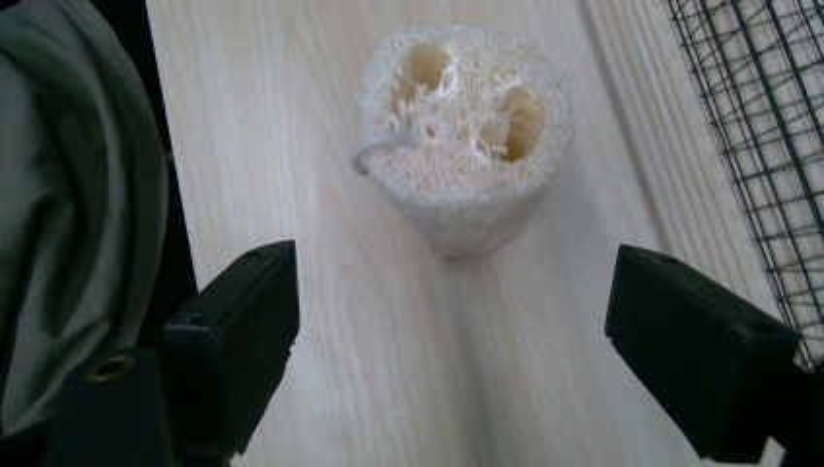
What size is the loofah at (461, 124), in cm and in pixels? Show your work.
True size ≈ 5.9 cm
Opposite edges: (383, 44), (535, 200)
Size in the image = √((535 − 383)² + (200 − 44)²) = 218 px
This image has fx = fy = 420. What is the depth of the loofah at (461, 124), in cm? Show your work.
Depth = focal length × true size / size in the image = 420 × 5.9 / 218 = 11.4 cm
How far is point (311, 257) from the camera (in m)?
0.20
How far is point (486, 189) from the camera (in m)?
0.11
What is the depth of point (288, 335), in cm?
9.1
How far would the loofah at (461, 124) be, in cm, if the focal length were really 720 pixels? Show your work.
Depth = focal length × true size / size in the image = 720 × 5.9 / 218 = 19.5 cm
